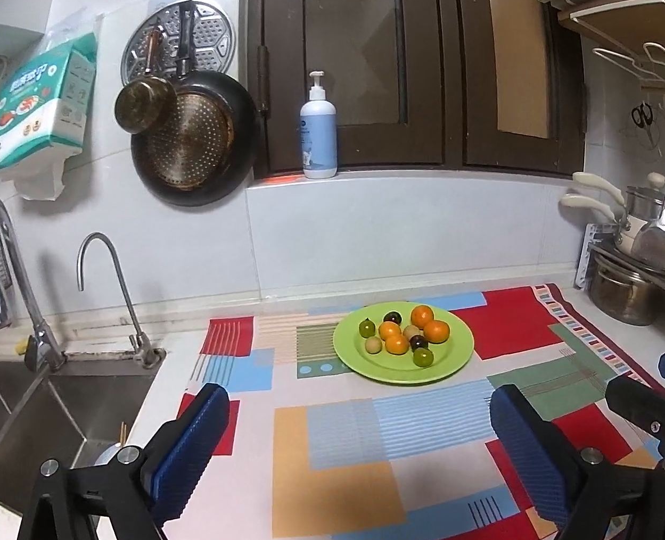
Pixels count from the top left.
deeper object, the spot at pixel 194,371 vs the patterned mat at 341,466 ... the spot at pixel 194,371
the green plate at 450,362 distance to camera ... 42.2 cm
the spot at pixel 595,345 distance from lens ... 42.6 cm
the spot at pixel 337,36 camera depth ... 49.9 cm
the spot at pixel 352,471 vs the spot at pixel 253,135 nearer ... the spot at pixel 352,471
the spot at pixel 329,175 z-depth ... 53.7 cm
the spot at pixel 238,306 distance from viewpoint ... 57.7 cm
